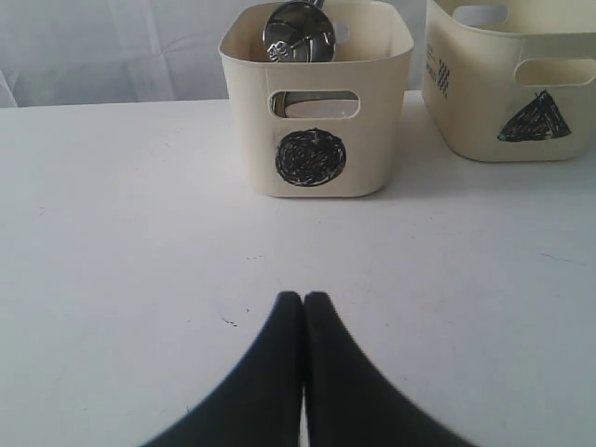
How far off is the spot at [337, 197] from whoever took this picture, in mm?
The camera is 469mm from the spot at [337, 197].

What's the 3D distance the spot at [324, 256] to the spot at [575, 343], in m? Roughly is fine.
Looks like 0.19m.

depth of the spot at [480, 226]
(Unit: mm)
That's 422mm.

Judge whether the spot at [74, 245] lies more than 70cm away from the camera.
no

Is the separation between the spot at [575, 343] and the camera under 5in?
no

